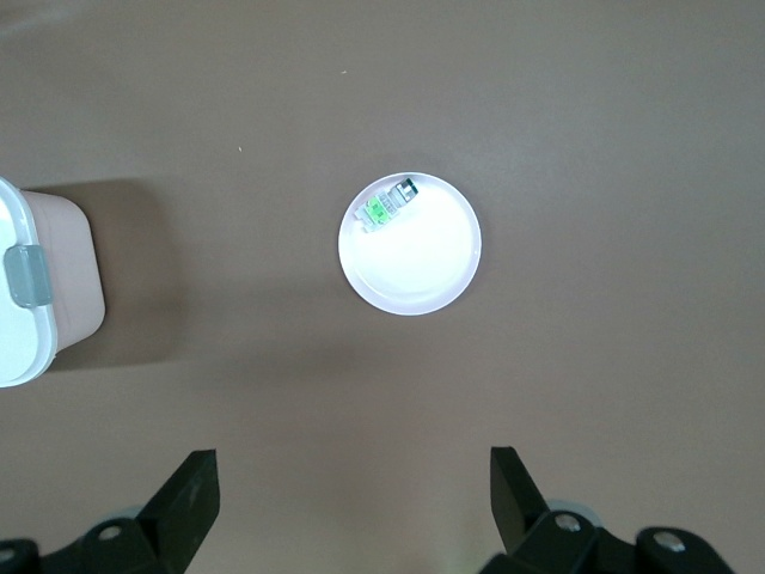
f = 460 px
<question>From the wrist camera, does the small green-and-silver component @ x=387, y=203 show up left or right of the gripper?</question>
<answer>right</answer>
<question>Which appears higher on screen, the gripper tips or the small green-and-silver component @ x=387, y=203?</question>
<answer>the small green-and-silver component @ x=387, y=203</answer>
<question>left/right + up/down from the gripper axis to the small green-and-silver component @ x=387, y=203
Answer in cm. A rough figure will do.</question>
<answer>right 2 / up 12</answer>
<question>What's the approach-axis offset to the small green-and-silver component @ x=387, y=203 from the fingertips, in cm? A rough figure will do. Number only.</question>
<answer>43</answer>
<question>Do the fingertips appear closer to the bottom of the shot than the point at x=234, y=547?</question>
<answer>no</answer>
